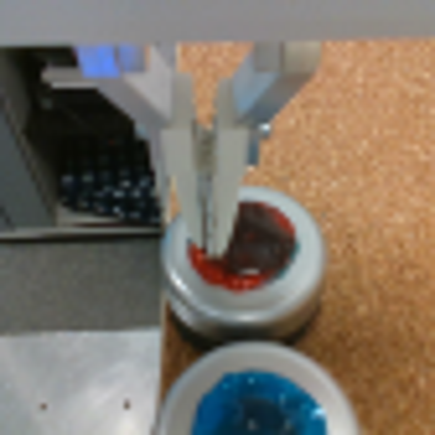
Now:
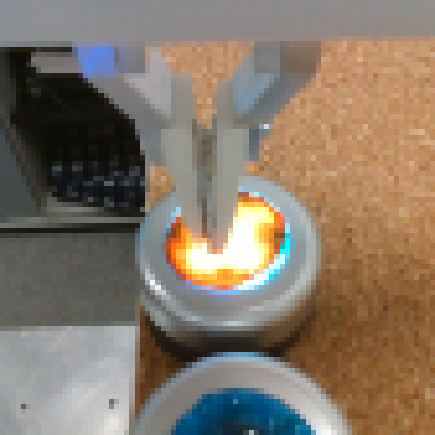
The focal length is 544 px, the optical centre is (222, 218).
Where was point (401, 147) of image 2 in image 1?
[398, 161]
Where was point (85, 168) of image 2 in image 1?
[95, 178]
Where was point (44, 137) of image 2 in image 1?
[56, 148]
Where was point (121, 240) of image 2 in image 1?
[131, 249]
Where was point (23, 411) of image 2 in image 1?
[43, 411]
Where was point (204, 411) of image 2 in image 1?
[224, 390]
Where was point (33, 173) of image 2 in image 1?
[46, 184]
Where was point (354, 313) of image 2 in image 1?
[355, 310]
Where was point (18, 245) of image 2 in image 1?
[30, 255]
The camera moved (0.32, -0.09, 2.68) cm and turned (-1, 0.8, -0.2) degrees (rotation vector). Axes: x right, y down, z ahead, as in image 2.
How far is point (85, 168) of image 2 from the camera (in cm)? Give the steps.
Same point in image 1: (95, 178)
Lens distortion: small
Without the rotation = (95, 178) rotated by (1, -0.8, 0.2) degrees = (87, 168)
Parallax in x = 87 - 85 = 2 px, too small to triangulate
Depth ~ 175.3 cm
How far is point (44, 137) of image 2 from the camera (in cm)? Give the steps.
Same point in image 1: (56, 148)
Lens distortion: small
Without the rotation = (56, 148) rotated by (1, -0.8, 0.2) degrees = (48, 137)
Parallax in x = 48 - 44 = 4 px, too small to triangulate
Depth ~ 175.0 cm
